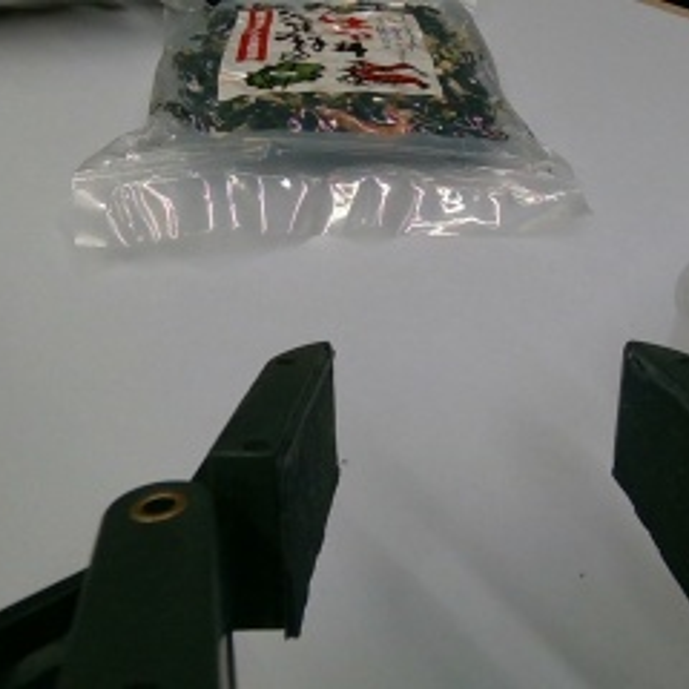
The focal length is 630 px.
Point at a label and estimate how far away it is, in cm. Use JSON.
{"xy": [320, 50], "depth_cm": 29.8}
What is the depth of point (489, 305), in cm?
21.2
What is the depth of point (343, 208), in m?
0.242
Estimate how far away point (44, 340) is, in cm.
19.5
